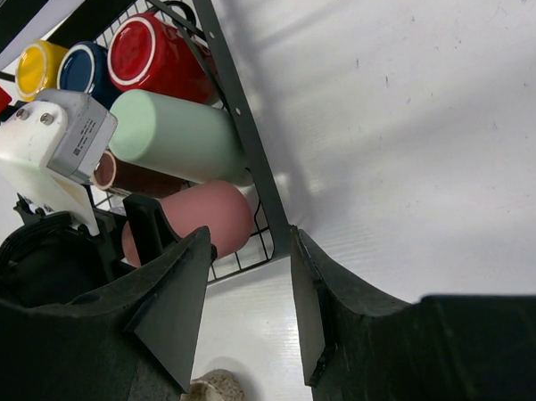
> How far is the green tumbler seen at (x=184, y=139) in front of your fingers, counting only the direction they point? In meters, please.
0.143 meters.
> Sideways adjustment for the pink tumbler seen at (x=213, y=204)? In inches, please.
Left by 1.4 inches.
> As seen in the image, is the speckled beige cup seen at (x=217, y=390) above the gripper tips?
No.
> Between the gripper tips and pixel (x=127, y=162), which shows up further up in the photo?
Pixel (x=127, y=162).
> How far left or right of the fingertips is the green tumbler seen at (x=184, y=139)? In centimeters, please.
Left by 6.1 centimeters.
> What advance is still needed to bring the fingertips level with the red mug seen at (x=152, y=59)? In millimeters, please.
234 millimeters.
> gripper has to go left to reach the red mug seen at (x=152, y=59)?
Yes.
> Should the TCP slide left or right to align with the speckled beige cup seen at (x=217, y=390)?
Left.
